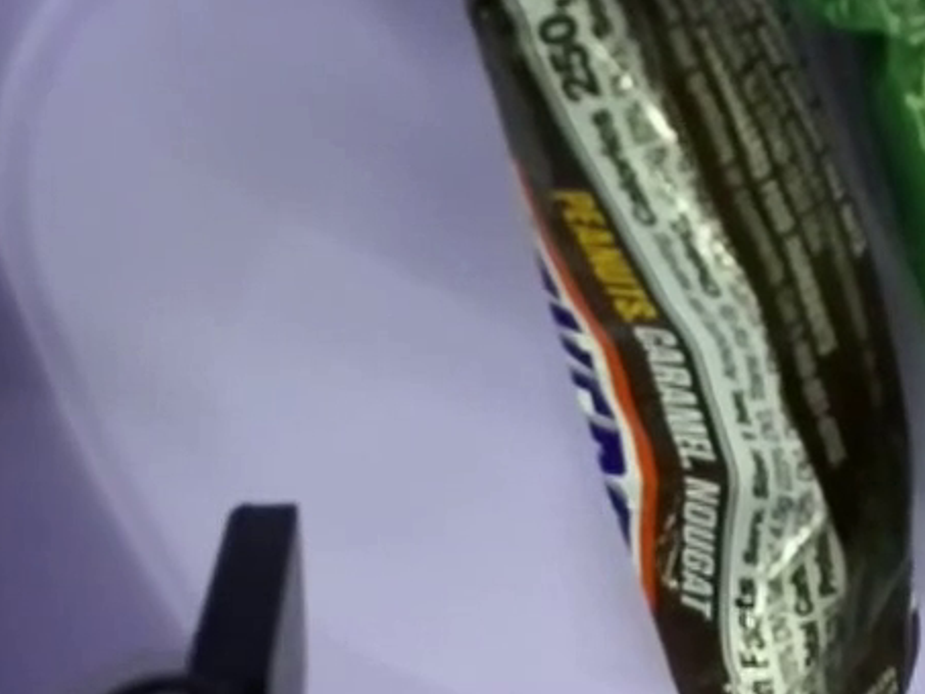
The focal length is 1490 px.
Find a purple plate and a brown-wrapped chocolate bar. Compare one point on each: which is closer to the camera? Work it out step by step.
Purple plate: at (152, 284), depth: about 19.6 cm
Brown-wrapped chocolate bar: at (713, 299), depth: about 15.2 cm
Depths: 15.2 < 19.6
Answer: brown-wrapped chocolate bar
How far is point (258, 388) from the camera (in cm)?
20.3
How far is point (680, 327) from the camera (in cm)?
15.8
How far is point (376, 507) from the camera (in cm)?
21.0
